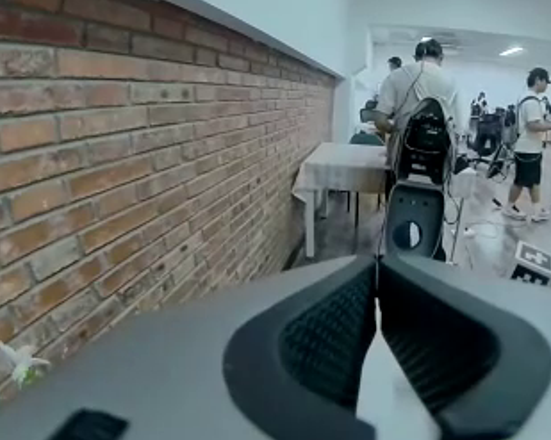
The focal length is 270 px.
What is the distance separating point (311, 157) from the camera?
6.329 ft

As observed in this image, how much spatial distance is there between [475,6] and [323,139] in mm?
2412

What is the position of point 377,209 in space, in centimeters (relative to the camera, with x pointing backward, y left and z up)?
(-280.5, -106.5, 7.8)

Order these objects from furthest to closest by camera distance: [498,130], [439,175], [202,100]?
[498,130]
[439,175]
[202,100]

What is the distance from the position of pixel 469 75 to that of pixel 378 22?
240.2cm

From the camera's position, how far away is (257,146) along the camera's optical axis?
1.29 metres

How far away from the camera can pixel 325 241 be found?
231.1cm

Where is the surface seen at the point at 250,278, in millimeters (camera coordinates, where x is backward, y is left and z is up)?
(-1437, 125, -289)

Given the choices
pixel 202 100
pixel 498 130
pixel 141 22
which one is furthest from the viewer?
pixel 498 130

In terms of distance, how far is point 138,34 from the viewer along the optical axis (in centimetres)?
55.1

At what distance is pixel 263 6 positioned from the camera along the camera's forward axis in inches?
29.77

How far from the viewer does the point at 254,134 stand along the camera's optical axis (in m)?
1.24

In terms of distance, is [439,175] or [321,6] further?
[321,6]

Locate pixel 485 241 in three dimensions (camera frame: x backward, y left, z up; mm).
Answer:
(-2067, -1863, -330)

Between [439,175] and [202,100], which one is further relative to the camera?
[439,175]

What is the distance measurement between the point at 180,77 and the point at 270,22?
0.41 m

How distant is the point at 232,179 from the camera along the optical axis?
1136mm

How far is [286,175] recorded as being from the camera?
1.73m

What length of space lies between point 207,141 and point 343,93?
2425mm

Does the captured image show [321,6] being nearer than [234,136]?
No

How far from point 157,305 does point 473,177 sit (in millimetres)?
1807

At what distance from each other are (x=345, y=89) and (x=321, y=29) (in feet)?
4.70

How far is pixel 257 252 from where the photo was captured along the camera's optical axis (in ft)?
4.87
